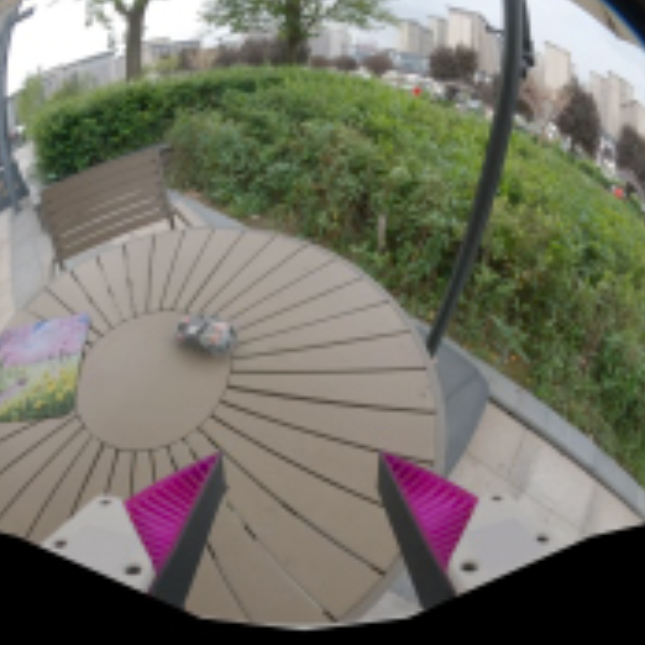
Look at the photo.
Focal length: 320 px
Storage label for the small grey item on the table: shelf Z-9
> Estimate, in the real 3D scene, the distance from the point located at <209, 335> to the dark pole located at <491, 157>. Use mm. Answer in JSON.
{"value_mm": 743}
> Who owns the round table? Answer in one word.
Unknown
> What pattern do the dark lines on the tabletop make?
They spread outward from a plain round centre like the spokes of a wheel.
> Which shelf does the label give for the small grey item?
The label gives shelf Z-9 for the small grey item.
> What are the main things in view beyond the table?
a seat, hedges, trees, poles and buildings
